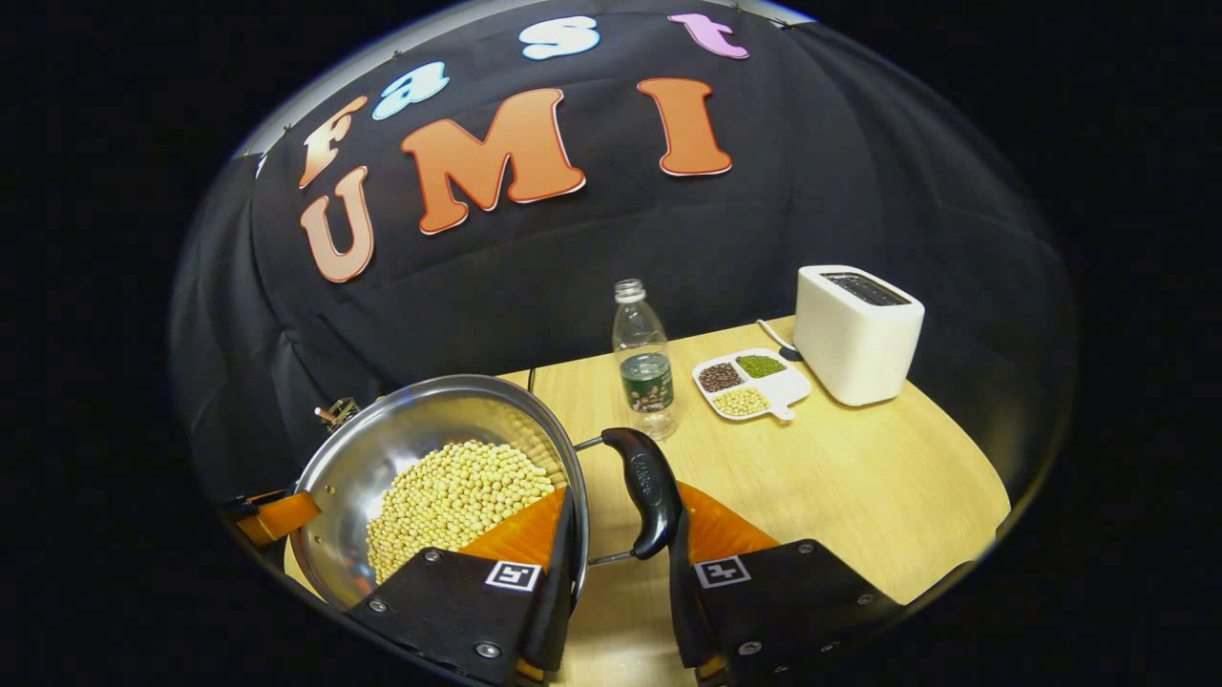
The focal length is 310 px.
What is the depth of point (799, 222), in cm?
54.7
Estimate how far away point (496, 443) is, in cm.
22.5
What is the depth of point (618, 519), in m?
0.279
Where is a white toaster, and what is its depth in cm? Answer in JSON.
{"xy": [859, 318], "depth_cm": 26.2}
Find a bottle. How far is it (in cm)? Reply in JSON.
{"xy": [638, 337], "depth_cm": 31.0}
